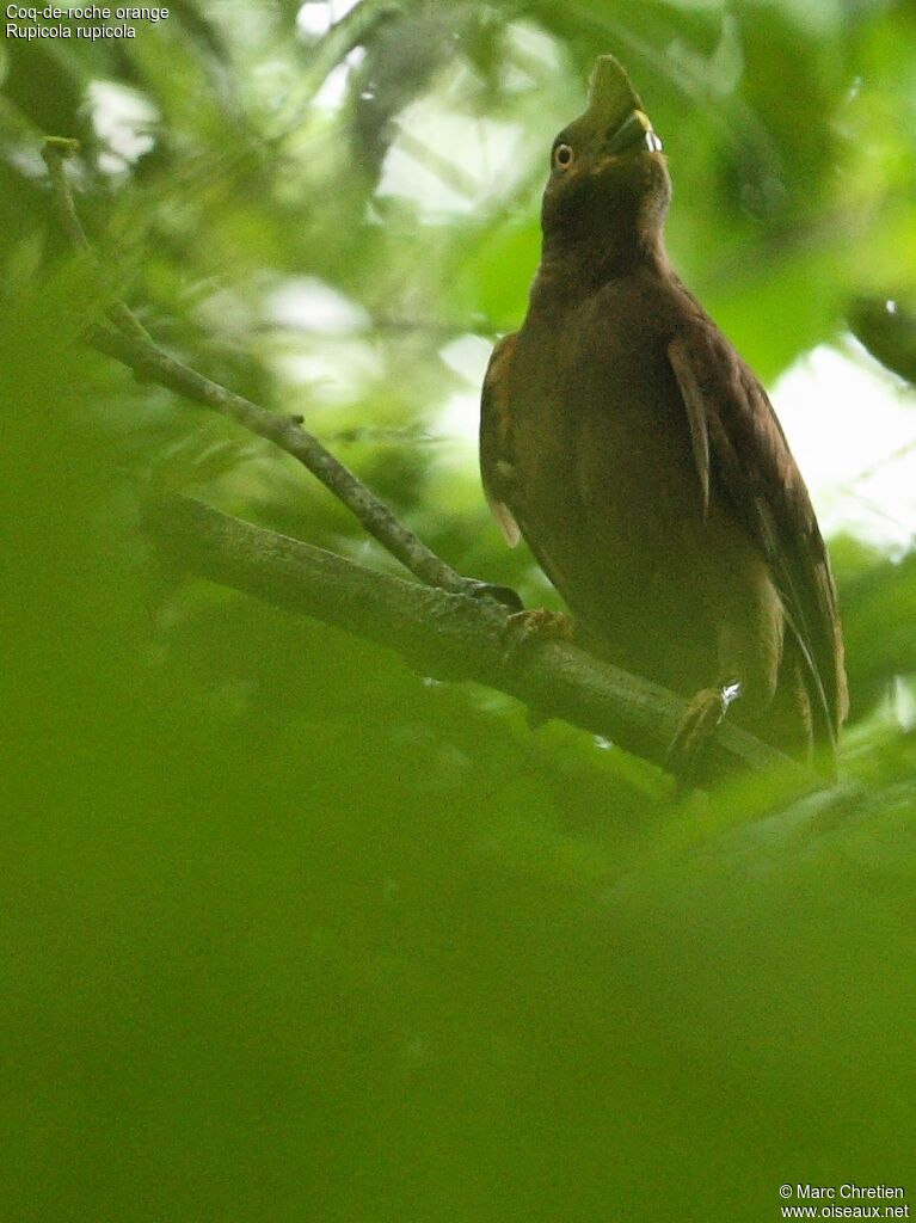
[request] will need to grip the brown bird at column 657, row 456, how wide is it
[reply] Somewhere near 11.3 centimetres.
[request] Could you tell me the width of the tree branch at column 380, row 597?
[reply] Just about 3.5 centimetres.
[request] Which is farther from the spot the photo was taken from, the tree branch at column 380, row 597 or the brown bird at column 657, row 456?
[reply] I'd go with the brown bird.
